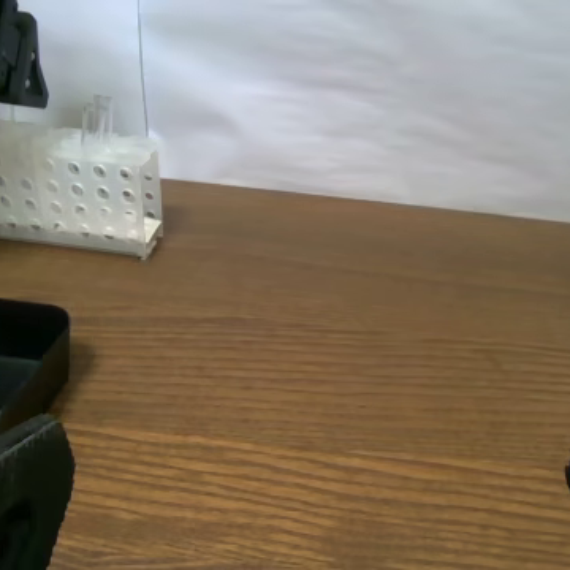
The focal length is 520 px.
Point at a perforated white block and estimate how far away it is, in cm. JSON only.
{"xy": [41, 187], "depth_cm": 44.6}
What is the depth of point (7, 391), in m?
0.324
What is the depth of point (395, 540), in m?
0.270
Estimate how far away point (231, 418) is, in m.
0.328
